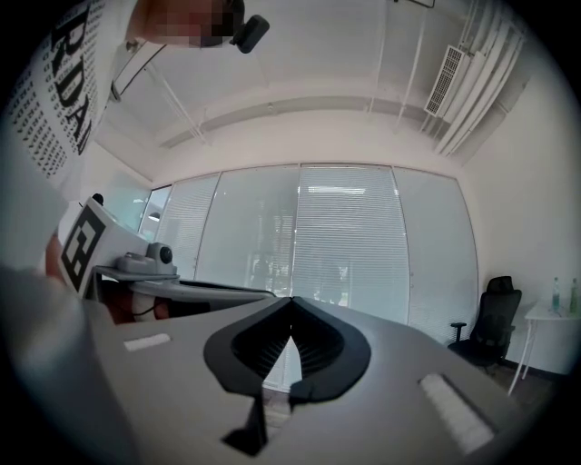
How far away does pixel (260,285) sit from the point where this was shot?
about 1.2 m
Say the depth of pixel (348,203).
about 1.3 m
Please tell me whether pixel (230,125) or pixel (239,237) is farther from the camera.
pixel (230,125)
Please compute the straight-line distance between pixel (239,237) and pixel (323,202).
about 1.0 m
